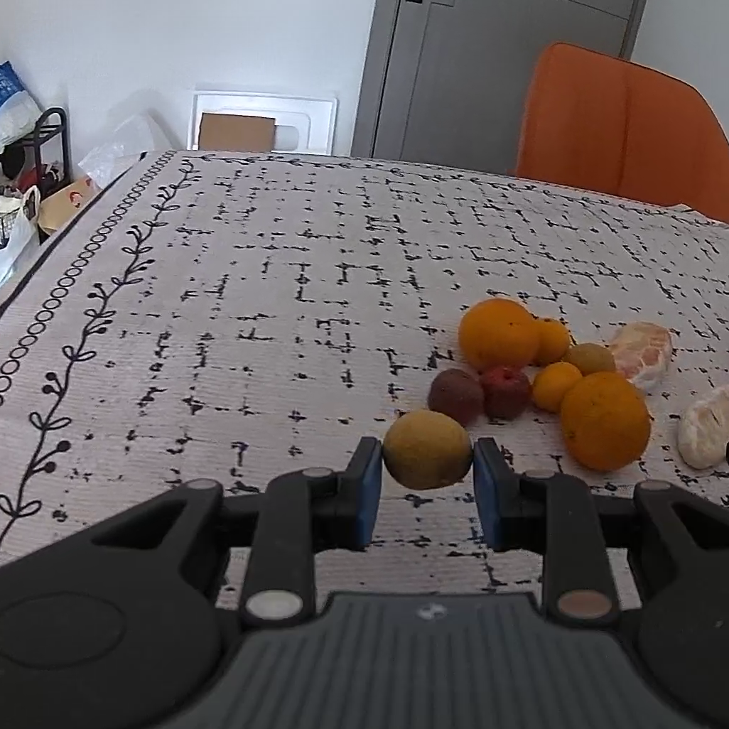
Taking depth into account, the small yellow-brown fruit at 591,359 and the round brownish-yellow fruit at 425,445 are 13.8 cm apart.
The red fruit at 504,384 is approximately 2.1 cm in width.
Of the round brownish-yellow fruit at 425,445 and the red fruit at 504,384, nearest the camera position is the round brownish-yellow fruit.
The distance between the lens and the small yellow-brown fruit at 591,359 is 25.6 cm.
